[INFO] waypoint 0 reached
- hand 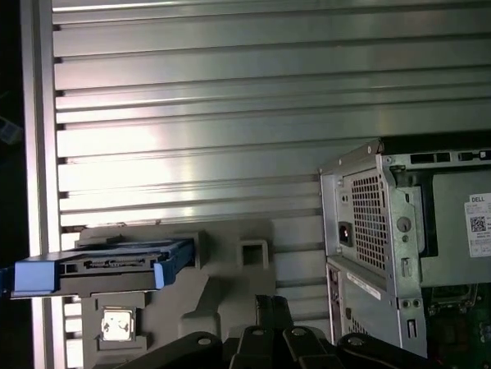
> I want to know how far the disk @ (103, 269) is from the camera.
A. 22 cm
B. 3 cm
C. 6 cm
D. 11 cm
A.
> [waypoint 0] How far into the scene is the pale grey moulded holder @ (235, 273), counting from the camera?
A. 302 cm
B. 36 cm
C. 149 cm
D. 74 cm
B.
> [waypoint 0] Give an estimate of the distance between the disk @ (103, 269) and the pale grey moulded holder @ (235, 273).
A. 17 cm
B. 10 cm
A.
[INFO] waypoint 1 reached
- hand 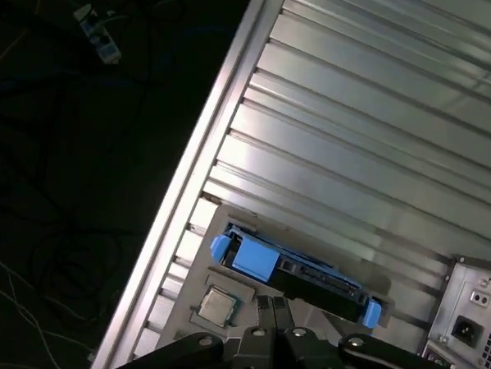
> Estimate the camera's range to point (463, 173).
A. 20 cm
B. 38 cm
B.
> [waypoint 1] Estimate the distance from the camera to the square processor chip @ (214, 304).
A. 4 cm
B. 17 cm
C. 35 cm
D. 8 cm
C.
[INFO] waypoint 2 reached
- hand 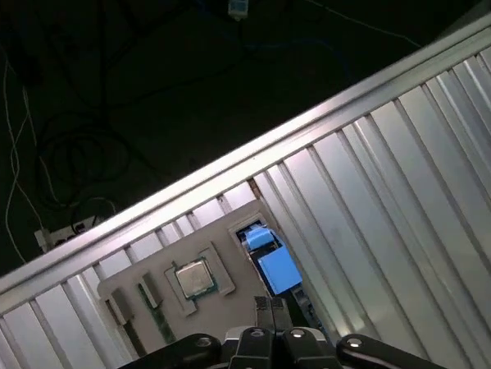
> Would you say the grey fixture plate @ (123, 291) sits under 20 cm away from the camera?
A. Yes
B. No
B.
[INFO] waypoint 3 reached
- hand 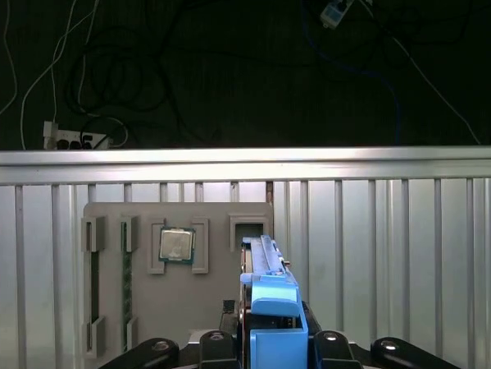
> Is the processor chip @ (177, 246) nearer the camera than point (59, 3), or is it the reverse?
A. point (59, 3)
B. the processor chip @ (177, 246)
B.
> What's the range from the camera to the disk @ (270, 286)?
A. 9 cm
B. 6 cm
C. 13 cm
C.
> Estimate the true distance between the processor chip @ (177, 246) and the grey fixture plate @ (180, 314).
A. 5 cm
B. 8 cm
B.
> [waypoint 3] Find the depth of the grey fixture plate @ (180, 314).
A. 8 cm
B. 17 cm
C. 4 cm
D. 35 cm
D.
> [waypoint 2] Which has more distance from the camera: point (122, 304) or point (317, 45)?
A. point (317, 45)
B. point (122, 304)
A.
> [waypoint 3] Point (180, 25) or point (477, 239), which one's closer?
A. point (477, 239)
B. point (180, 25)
A.
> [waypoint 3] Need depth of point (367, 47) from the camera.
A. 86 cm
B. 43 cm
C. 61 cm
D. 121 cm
D.
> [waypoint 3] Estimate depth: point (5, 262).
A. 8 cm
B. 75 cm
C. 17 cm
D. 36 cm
D.
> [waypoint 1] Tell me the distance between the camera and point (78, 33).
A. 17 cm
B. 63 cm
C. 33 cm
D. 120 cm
D.
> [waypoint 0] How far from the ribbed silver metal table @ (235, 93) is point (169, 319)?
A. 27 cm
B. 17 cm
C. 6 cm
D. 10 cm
A.
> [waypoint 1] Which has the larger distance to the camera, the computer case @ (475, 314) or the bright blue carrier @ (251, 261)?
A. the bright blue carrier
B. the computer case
B.
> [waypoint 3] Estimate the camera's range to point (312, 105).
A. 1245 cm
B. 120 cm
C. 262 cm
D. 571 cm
B.
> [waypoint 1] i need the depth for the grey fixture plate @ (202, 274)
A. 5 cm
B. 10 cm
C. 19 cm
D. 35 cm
D.
